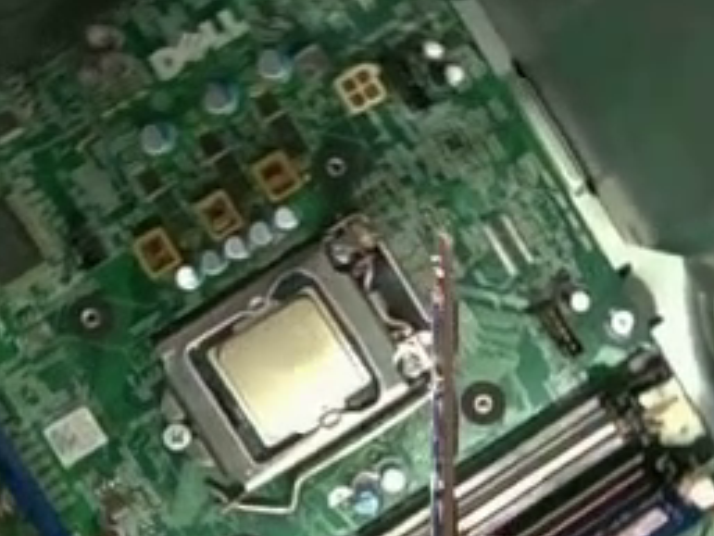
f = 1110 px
> Tell me if the CPU socket would slide into a 0.021 m opening without touching the sides.
no
> From the image, estimate how long the CPU socket really is.
around 0.067 m
> how far is it the CPU socket near (312, 348) to the motherboard near (45, 367)
around 0.070 m
